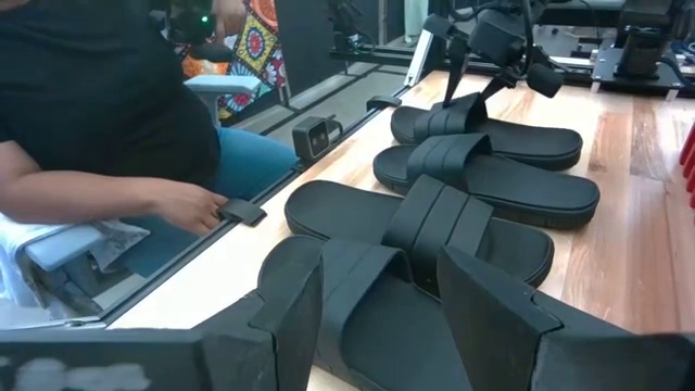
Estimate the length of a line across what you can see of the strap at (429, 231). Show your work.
Physical span ≈ 6.8 cm
Edges: (395, 215), (474, 254)
Span in pixels = √((474 − 395)² + (254 − 215)²) = 88 px
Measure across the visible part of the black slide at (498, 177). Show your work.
Physical span ≈ 23.6 cm
Edges: (384, 150), (597, 201)
Span in pixels = √((597 − 384)² + (201 − 150)²) = 219 px
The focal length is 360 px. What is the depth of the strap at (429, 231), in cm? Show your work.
Distance from the camera = focal length × physical span ÷ span in pixels = 360 × 6.8 ÷ 88 = 27.8 cm
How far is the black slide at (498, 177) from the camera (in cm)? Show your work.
Distance from the camera = focal length × physical span ÷ span in pixels = 360 × 23.6 ÷ 219 = 38.8 cm
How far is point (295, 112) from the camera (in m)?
2.86
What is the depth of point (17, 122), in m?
0.45
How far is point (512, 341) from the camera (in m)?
0.07
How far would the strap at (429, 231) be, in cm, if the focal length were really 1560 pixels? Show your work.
Distance from the camera = focal length × physical span ÷ span in pixels = 1560 × 6.8 ÷ 88 = 120.5 cm
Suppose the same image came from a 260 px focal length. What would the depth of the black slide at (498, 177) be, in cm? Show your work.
Distance from the camera = focal length × physical span ÷ span in pixels = 260 × 23.6 ÷ 219 = 28.0 cm
